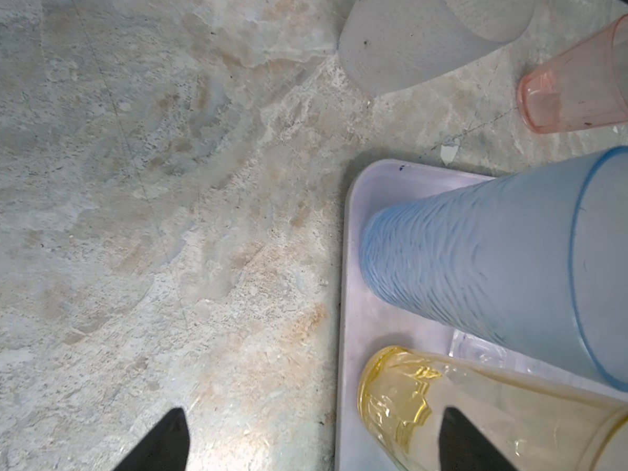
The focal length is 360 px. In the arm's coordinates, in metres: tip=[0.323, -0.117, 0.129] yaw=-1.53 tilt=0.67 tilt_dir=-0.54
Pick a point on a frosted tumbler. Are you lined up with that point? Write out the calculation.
Frosted tumbler: pixel (547, 260)
Going straight down, the gripper lands at: (225, 331)
Error right in the picture ≈ 0.080 m
Error up in the picture ≈ 0.040 m
Picture right, in the arm's axes = (cos(yaw), sin(yaw)) = (cos(-1.53), sin(-1.53)) = (0.041, -0.999)
Picture up, in the arm's axes = (-sin(yaw), cos(yaw)) = (0.999, 0.041)
Move = error right × picture right + error up × picture up = 0.080 × (0.041, -0.999) + 0.040 × (0.999, 0.041) = (0.043, -0.078) m
Goal = tip + move = (0.323, -0.117) + (0.043, -0.078) = (0.366, -0.195) m
Length of the move = √(0.043² + (-0.078)²) = 0.089 m
Lined up (within 0.02 m)? 0.089 ≥ 0.02, so no
